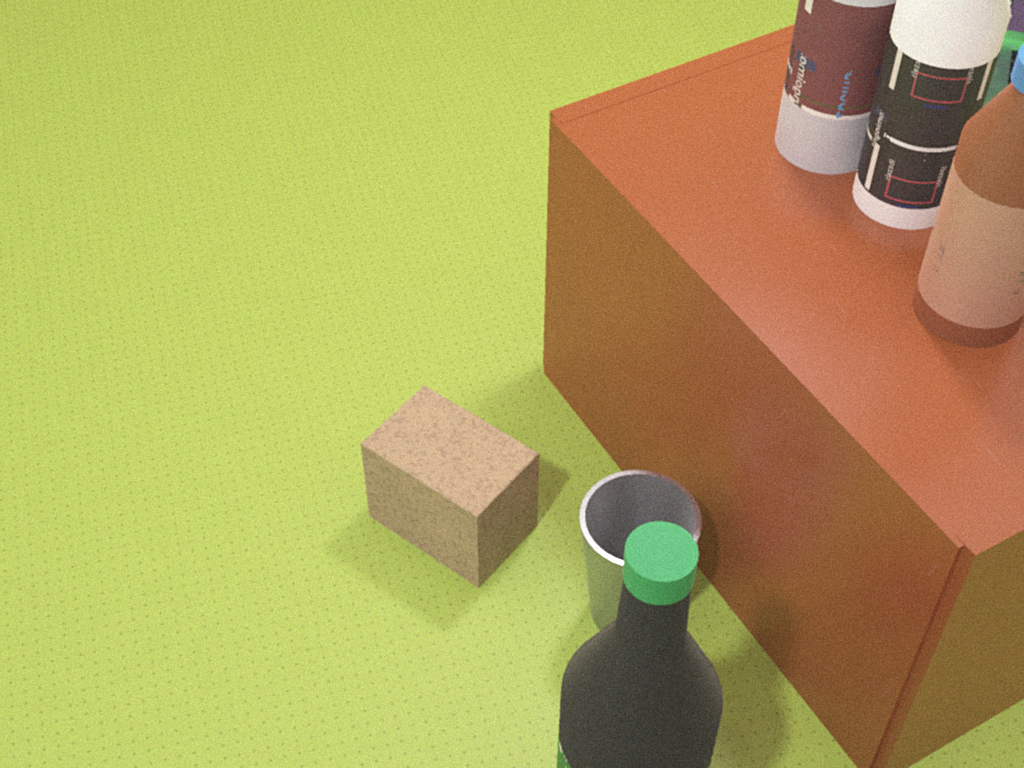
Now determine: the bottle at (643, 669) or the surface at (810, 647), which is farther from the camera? The surface at (810, 647)
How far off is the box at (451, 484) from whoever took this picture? 88.3 cm
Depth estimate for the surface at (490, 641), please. 89.8 cm
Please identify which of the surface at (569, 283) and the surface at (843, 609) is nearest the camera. The surface at (843, 609)
